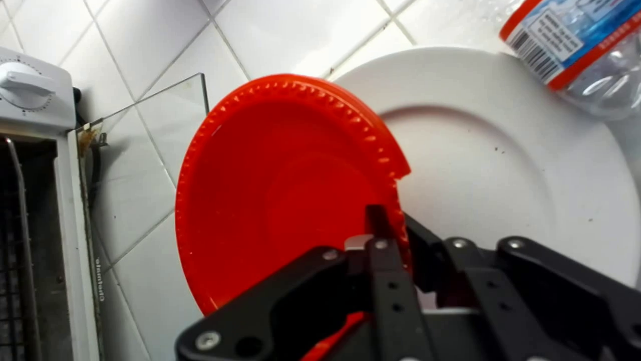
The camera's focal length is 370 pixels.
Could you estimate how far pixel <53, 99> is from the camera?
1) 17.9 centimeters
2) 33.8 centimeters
2
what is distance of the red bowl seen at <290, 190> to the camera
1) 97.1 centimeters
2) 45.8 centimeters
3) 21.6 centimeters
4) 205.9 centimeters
3
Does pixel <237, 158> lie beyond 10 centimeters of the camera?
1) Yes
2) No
1
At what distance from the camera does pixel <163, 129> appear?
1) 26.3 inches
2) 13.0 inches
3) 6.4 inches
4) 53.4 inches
2
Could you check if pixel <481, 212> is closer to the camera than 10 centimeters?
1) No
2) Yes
1
